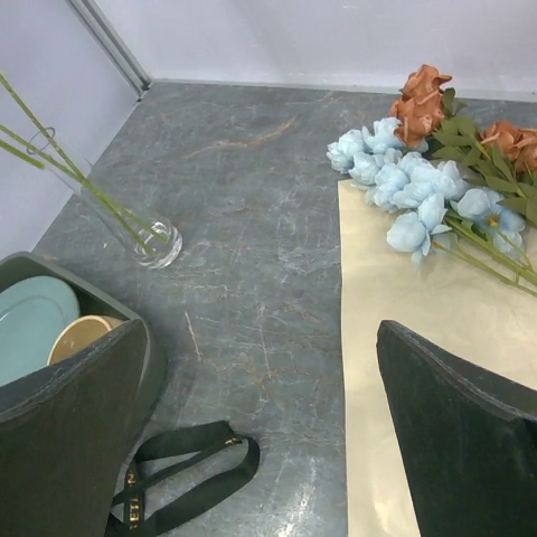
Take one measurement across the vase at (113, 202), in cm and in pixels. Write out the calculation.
True size ≈ 20.2 cm
Edge pixels: (53, 141), (172, 261)
Size in the image = sqrt((172 - 53)^2 + (261 - 141)^2) = 169 px
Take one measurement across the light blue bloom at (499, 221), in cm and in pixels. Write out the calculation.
True size ≈ 7.1 cm
Edge pixels: (466, 192), (522, 242)
Size in the image = sqrt((522 - 466)^2 + (242 - 192)^2) = 75 px
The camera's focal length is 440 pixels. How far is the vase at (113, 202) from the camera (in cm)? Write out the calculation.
Distance from the camera = focal length * true size / size in the image = 440 * 20.2 / 169 = 52.6 cm
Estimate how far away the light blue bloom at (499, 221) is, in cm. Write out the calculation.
Distance from the camera = focal length * true size / size in the image = 440 * 7.1 / 75 = 41.7 cm
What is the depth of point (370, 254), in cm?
46.8
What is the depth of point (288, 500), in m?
0.385
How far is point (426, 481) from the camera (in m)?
0.105
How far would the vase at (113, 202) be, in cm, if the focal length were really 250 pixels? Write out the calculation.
Distance from the camera = focal length * true size / size in the image = 250 * 20.2 / 169 = 29.9 cm
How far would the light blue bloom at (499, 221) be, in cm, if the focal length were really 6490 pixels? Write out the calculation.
Distance from the camera = focal length * true size / size in the image = 6490 * 7.1 / 75 = 614.4 cm
